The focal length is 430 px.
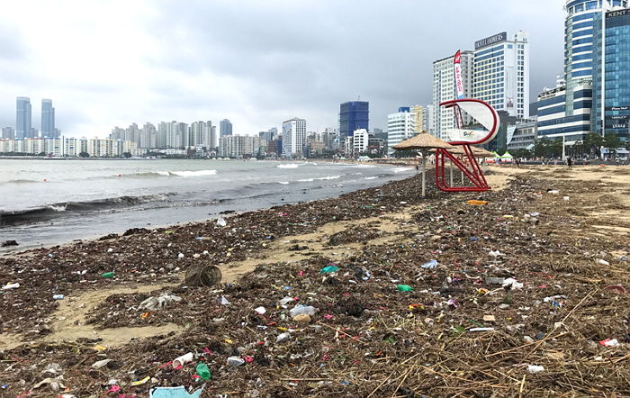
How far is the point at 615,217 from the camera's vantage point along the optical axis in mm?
10094

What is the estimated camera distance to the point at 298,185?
34.2 m

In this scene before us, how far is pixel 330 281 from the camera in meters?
5.40

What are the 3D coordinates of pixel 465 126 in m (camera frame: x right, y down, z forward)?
(6.73, -3.24, 19.09)

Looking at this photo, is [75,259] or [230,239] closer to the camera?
[75,259]

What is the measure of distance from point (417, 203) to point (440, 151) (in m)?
2.66

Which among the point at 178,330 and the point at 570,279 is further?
the point at 570,279

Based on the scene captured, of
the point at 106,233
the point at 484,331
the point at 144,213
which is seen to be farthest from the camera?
the point at 144,213

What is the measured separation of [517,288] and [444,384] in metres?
2.39

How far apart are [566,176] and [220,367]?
102ft

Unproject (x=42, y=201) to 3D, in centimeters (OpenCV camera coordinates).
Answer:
(-1296, 11, 2036)

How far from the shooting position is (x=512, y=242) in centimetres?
745

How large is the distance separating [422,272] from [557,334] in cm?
230

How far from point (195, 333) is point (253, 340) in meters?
0.59

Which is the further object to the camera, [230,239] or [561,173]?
[561,173]

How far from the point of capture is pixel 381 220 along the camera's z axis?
38.4 ft

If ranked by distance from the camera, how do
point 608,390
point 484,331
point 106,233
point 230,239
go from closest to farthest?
point 608,390 < point 484,331 < point 230,239 < point 106,233

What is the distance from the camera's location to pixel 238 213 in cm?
1590

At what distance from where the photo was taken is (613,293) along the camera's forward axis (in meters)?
4.43

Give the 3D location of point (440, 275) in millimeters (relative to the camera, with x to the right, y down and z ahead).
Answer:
(1638, 992, 5578)

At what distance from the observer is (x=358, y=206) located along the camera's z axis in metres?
15.6

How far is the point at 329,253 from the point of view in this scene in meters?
7.62

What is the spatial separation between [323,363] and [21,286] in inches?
213
